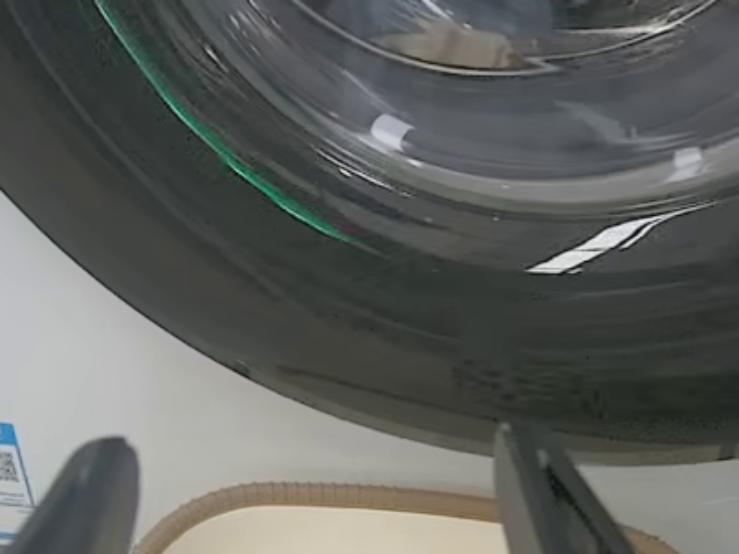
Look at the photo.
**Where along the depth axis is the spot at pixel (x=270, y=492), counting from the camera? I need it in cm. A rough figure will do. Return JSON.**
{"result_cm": 45}

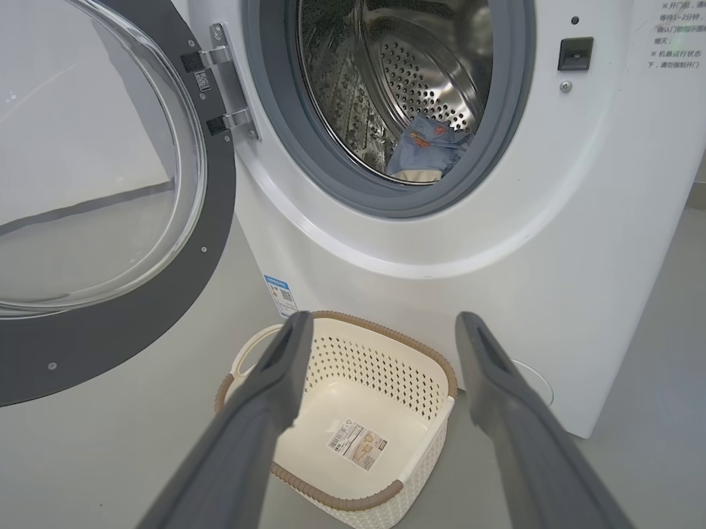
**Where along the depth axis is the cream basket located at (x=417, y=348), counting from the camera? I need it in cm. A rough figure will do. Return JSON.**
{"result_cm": 48}

